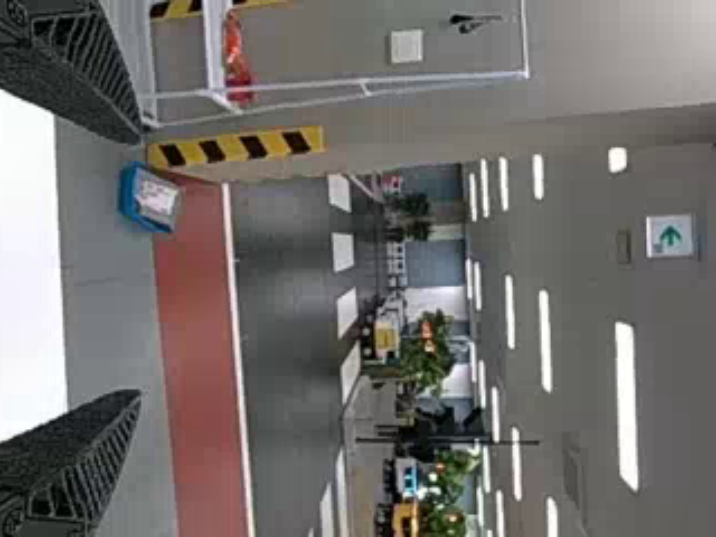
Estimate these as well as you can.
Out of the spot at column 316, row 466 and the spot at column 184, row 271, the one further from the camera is the spot at column 316, row 466.
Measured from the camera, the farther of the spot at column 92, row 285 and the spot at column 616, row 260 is the spot at column 616, row 260.
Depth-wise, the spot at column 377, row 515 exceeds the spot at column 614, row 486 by 16 ft.
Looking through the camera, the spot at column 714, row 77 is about 6 ft away.
